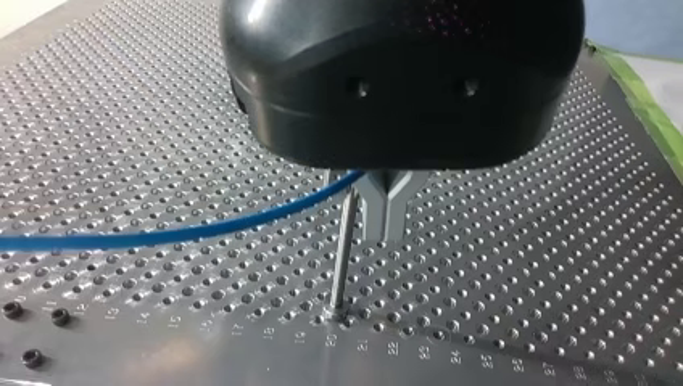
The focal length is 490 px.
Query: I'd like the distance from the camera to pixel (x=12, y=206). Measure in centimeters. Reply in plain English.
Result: Pixel (x=12, y=206) lies at roughly 37.7cm from the camera.
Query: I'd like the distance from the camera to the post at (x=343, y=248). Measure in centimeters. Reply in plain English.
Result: The post at (x=343, y=248) lies at roughly 29.1cm from the camera.
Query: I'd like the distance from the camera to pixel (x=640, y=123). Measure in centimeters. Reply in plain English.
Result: Pixel (x=640, y=123) lies at roughly 60.0cm from the camera.
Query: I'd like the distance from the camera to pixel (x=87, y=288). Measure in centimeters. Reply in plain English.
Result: Pixel (x=87, y=288) lies at roughly 32.5cm from the camera.
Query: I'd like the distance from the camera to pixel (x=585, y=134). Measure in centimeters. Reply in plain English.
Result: Pixel (x=585, y=134) lies at roughly 56.4cm from the camera.
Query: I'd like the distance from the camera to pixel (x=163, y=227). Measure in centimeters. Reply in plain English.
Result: Pixel (x=163, y=227) lies at roughly 38.1cm from the camera.
